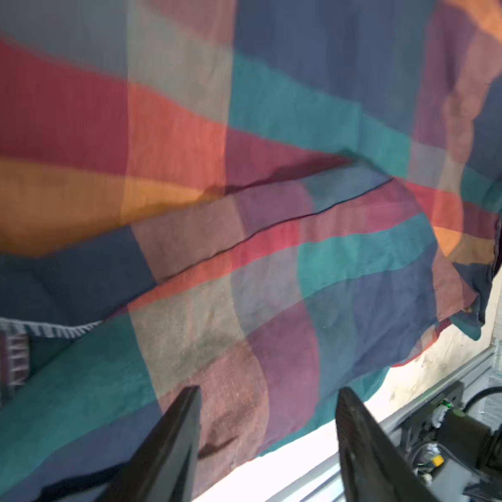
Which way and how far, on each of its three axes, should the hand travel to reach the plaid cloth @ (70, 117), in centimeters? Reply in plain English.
6.7 cm to the left, 8.0 cm up and 4.6 cm forward in the hand's frame.
